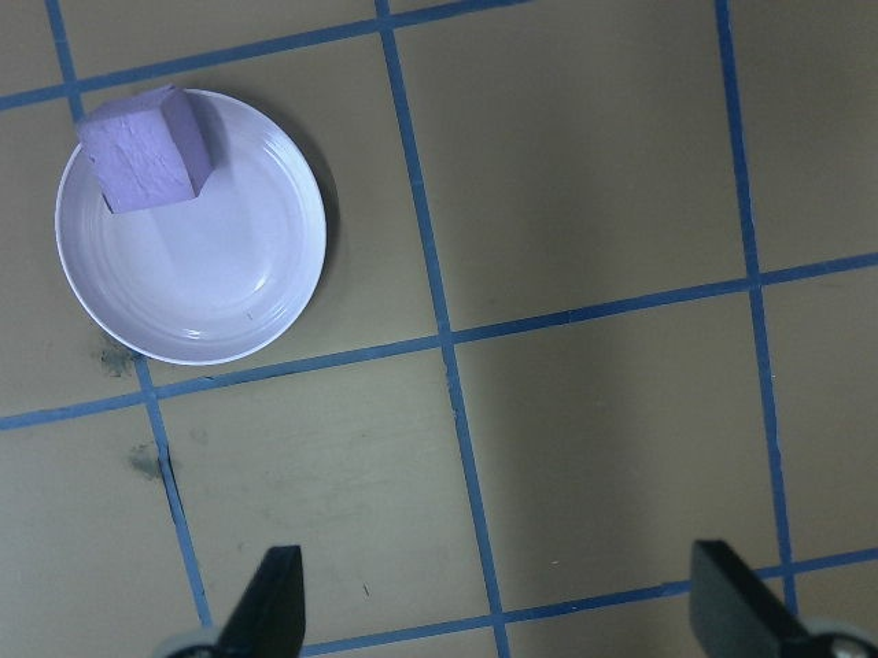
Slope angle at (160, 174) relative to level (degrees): 24
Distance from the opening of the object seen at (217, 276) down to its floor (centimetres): 2
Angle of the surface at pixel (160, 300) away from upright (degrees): 80
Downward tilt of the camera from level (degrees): 82
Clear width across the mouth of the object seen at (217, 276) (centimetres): 19
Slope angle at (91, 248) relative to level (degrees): 31
